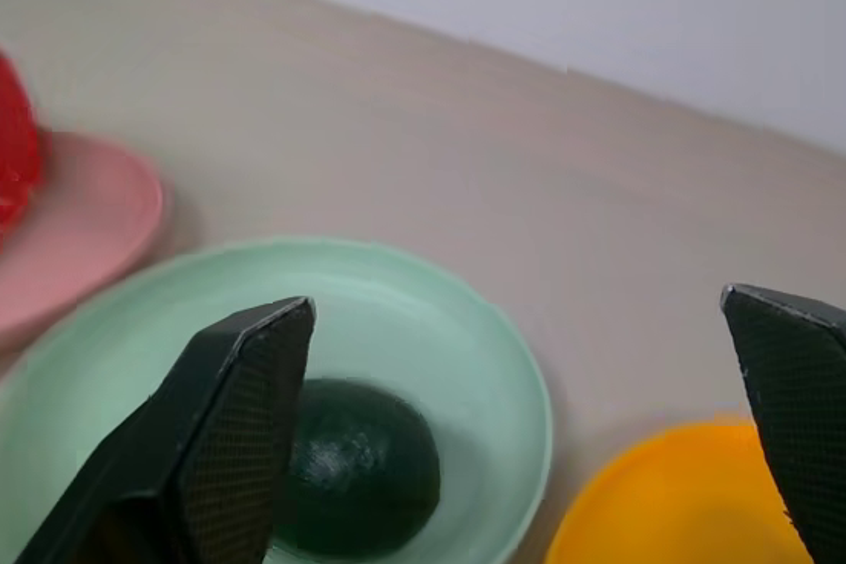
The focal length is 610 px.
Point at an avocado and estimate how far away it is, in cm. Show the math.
Position in the image: (353, 469)
Edges: (344, 560), (382, 389)
Size in the image = √((382 − 344)² + (560 − 389)²) = 175 px
Real size ≈ 5.1 cm
Depth = focal length × real size ÷ size in the image = 610 × 5.1 ÷ 175 = 17.8 cm
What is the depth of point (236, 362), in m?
0.07
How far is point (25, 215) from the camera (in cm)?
30.6
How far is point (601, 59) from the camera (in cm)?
58.5
